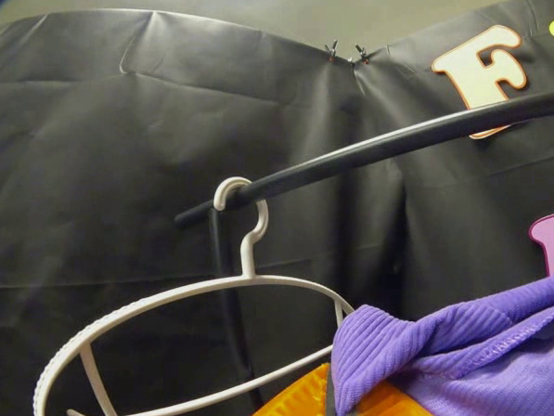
depth diff the point at (148, 256) - the point at (233, 303) = 13.3 cm
distance from camera to the black rail at (453, 127) = 14.7 cm
range to the point at (193, 139) = 46.0 cm
farther item, the point at (326, 327) vs the point at (112, 302) = the point at (326, 327)
